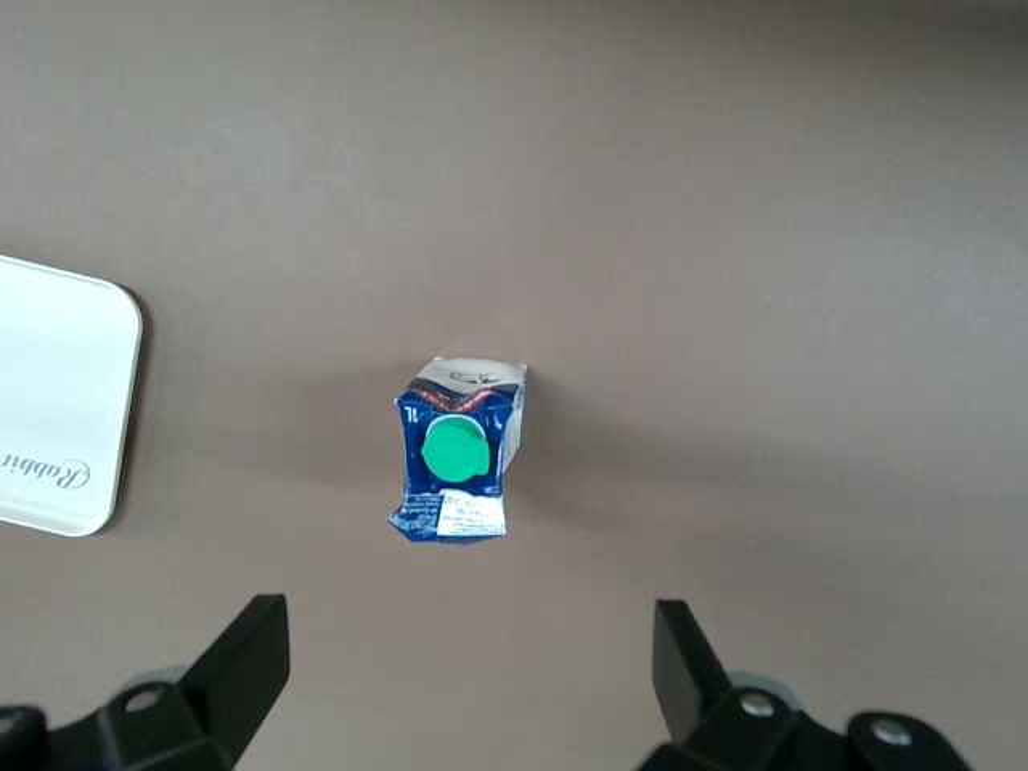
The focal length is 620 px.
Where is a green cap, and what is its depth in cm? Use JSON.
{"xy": [455, 450], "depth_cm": 30.3}
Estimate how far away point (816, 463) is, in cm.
50.9
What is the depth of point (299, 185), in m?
0.488
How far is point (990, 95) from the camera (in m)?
0.464
